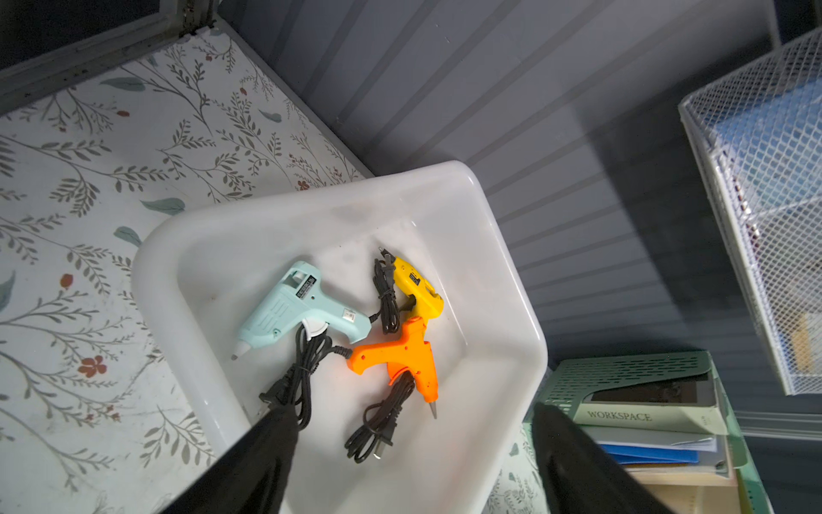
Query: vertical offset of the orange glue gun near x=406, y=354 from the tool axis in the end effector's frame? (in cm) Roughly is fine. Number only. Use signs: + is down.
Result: 18
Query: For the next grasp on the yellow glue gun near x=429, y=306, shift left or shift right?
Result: right
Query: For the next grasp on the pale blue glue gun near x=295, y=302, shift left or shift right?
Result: left
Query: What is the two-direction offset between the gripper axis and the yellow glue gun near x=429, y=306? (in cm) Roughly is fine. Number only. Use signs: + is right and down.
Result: 3, 17
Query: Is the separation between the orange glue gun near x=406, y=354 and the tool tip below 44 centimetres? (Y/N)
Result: Y.
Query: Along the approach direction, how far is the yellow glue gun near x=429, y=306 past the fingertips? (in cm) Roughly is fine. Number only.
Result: 29
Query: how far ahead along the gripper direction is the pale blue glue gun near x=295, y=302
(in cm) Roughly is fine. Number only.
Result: 18
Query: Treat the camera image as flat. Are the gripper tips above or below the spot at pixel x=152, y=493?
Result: Above.
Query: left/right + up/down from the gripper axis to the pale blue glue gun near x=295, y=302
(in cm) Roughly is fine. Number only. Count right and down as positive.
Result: -12, 9
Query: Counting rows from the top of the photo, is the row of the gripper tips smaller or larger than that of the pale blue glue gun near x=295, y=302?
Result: Larger.
